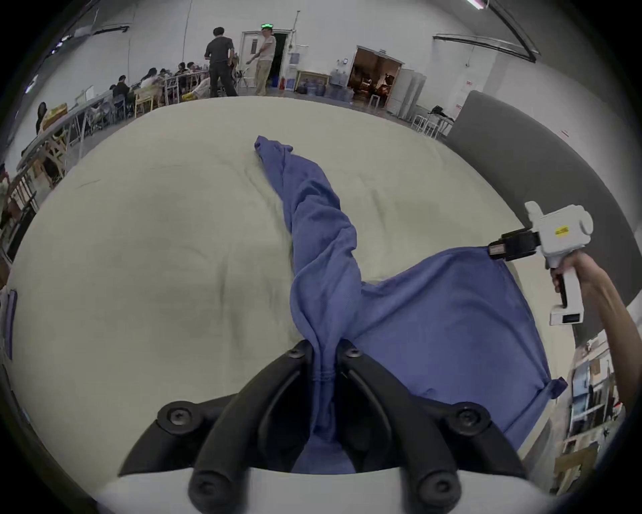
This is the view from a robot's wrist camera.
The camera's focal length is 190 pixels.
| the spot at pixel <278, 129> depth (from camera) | 0.429 m |
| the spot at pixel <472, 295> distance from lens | 0.197 m |
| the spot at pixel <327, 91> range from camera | 4.169 m |
